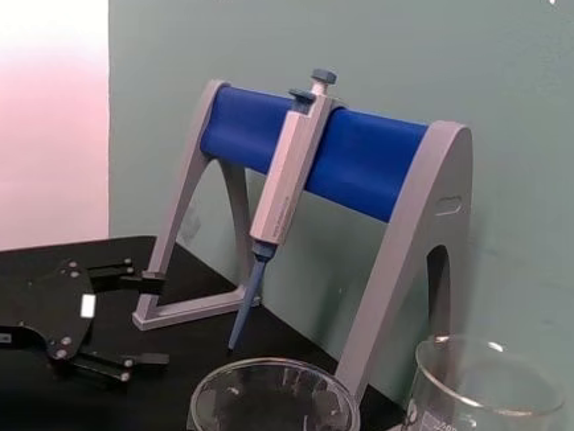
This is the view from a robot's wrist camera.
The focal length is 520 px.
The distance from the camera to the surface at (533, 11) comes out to 38.3 cm.
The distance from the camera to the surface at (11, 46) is 88.5 cm.
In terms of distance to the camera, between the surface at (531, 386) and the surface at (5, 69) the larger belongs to the surface at (5, 69).
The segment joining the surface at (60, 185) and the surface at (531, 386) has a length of 91.2 cm.
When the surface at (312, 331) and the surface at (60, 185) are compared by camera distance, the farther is the surface at (60, 185).
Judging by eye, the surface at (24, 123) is 93.5 cm from the camera.
